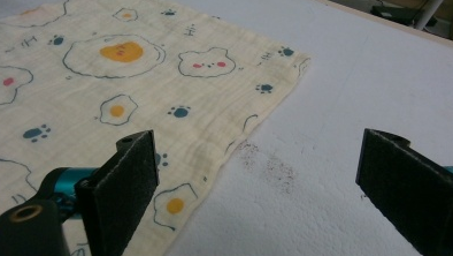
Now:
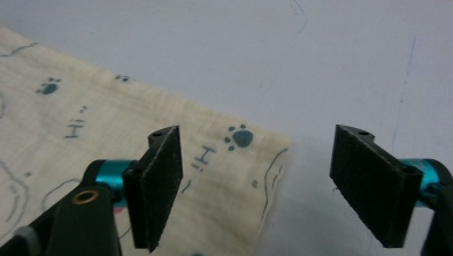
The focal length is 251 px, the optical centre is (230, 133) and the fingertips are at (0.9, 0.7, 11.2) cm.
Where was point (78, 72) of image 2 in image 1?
[187, 11]
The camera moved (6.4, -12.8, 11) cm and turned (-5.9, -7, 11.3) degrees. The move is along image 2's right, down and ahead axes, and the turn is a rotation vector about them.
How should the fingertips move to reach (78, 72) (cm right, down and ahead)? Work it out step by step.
In image 1: (187, 11)
Lens distortion: small
Corrected for the turn = (187, 11) rotated by (5.9, 7, -11.3) degrees = (190, -11)
Shift in x = 190 - 78 = 112 px
Pixels from centre = 190 - 230 = -40 px
Depth = (focal length · move right - pixels from centre · move ahead) / shift = (251 · 6.4 - (-40) · 11) / 112 = (1606.4 - (-440)) / 112 = 2046.4 / 112 = 18.3 cm
Right of the camera = (x - centre x) · depth / focal length = (78 - 230) · 18.3 / 251 = -11.1 cm
Down from the camera = (y - centre y) · depth / focal length = (72 - 133) · 18.3 / 251 = -4.4 cm
From the fingertips = (right, down, depth) - fingertips = (-11.1, -4.4, 18.3) - (0.9, 0.7, 11.2) = (-12.0, -5.1, 7.1) cm
Between the fingers? no
